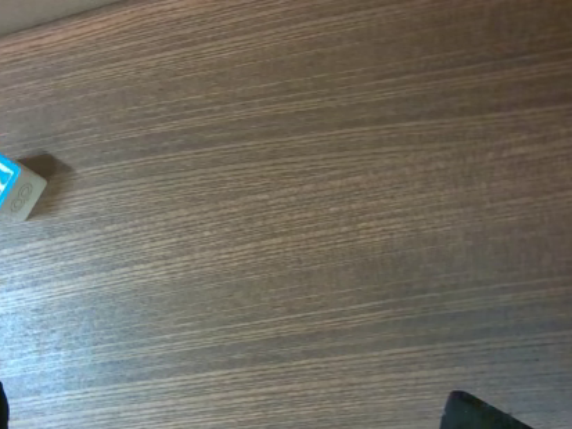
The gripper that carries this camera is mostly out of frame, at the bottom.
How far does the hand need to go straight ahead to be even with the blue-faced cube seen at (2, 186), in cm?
16.9 centimeters
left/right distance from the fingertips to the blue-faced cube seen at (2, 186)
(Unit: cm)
left 12.5 centimeters
